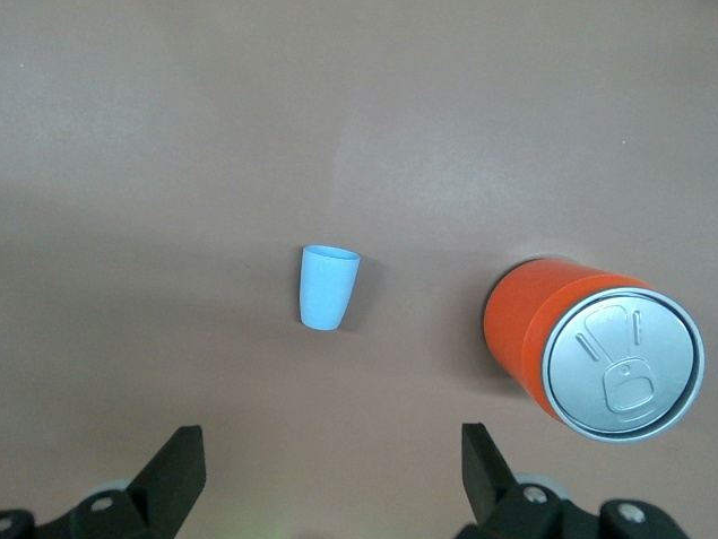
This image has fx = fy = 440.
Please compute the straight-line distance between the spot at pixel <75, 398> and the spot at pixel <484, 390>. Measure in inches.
It's about 25.1 inches.
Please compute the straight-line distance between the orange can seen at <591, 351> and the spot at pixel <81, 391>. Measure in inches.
It's about 28.4 inches.
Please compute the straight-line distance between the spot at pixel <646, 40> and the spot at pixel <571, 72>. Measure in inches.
It's about 4.2 inches.
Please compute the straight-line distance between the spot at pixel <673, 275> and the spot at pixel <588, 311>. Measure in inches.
It's about 11.7 inches.
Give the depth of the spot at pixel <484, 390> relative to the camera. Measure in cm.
It's roughly 66.0 centimeters from the lens.
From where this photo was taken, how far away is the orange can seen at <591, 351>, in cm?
44.1 centimeters, roughly.
